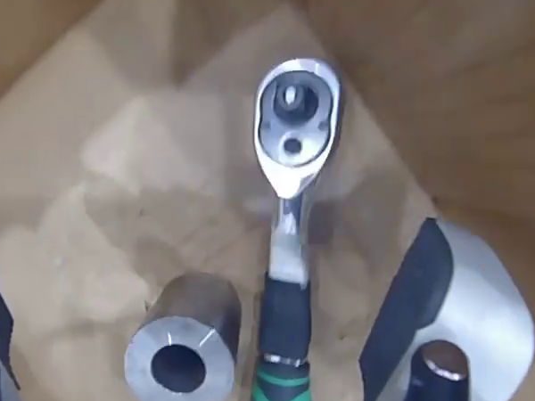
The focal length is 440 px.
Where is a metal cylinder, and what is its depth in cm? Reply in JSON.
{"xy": [182, 352], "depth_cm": 15.8}
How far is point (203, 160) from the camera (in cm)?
17.6
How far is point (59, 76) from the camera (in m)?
0.178
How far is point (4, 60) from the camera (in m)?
0.161
